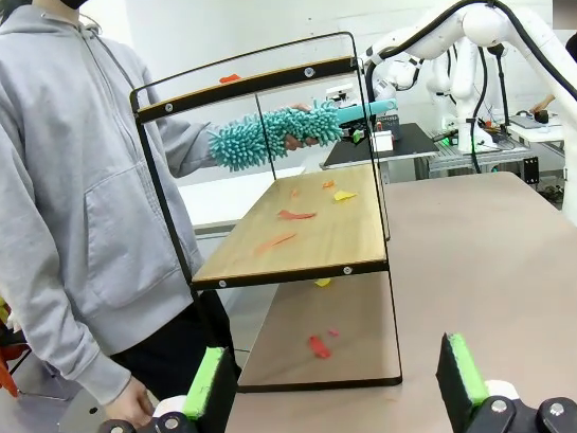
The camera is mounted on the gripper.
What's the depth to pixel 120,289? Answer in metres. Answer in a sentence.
From the viewpoint of this photo, pixel 120,289 is 0.513 meters away.

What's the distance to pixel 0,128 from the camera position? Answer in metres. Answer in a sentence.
Seen from the camera, pixel 0,128 lies at a depth of 0.367 meters.

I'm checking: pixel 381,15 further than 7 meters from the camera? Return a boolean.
False

